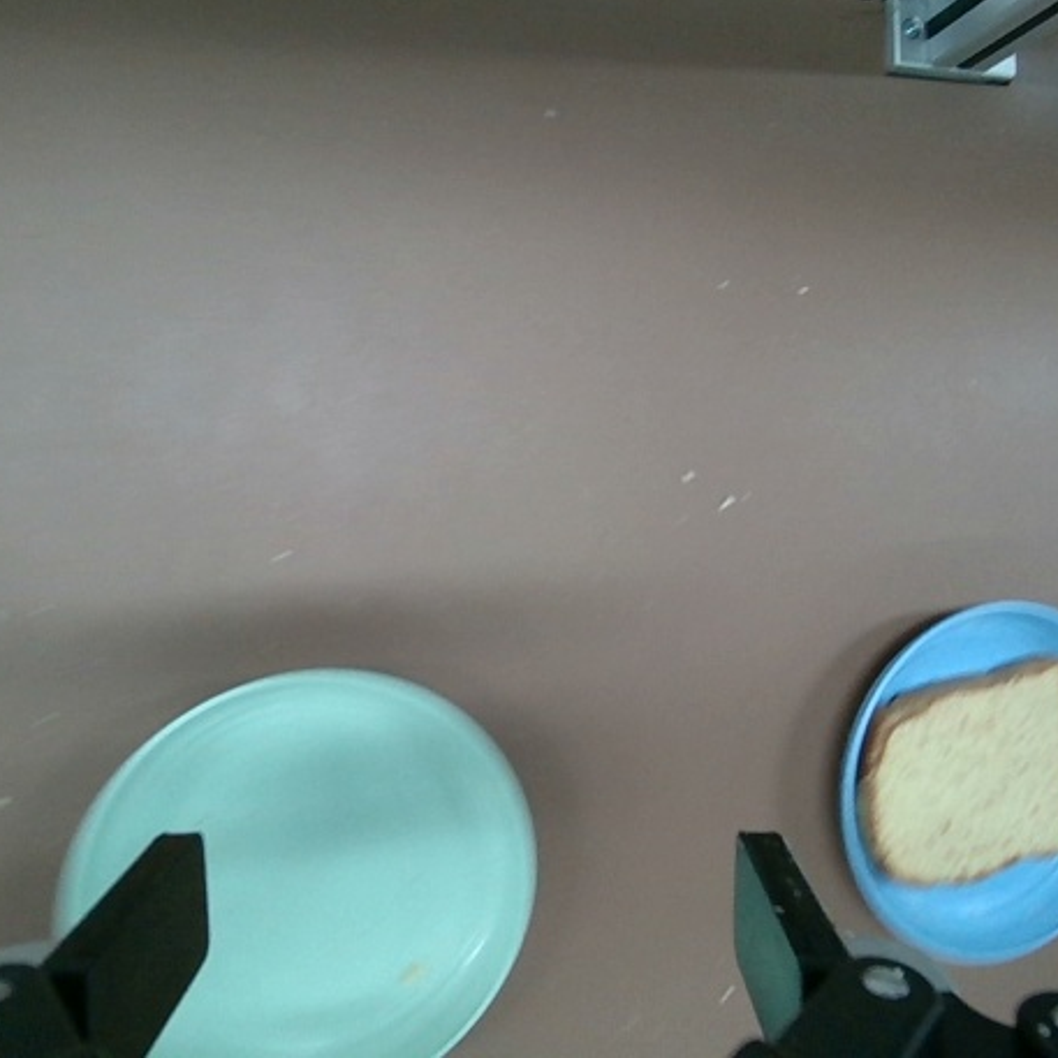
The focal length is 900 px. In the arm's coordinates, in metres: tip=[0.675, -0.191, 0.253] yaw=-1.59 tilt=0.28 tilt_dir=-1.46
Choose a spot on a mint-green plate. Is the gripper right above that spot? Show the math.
Mint-green plate: pixel (362, 816)
Going straight down, the gripper lands at: (356, 620)
Error right in the image ≈ -0.001 m
Error up in the image ≈ -0.091 m
Image right, in the arm's axes = (cos(yaw), sin(yaw)) = (cos(-1.59), sin(-1.59)) = (-0.019, -1.000)
Image up, in the arm's axes = (-sin(yaw), cos(yaw)) = (1.000, -0.019)
Move = error right * image right + error up * image up = -0.001 * (-0.019, -1.000) + (-0.091) * (1.000, -0.019) = (-0.091, 0.003) m
Goal = tip + move = (0.675, -0.191) + (-0.091, 0.003) = (0.584, -0.188) m
Length of the move = sqrt((-0.091)^2 + 0.003^2) = 0.091 m
Lined up (within 0.02 m)? 0.091 >= 0.02, so no
